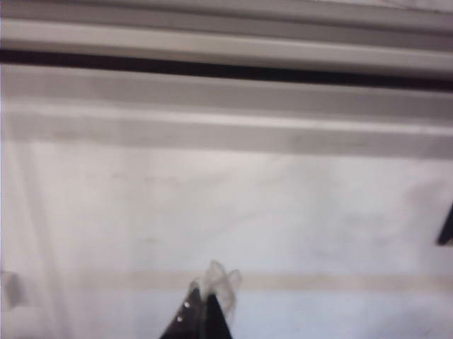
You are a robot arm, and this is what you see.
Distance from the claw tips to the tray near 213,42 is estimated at 0.195m.
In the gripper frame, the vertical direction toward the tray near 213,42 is up.
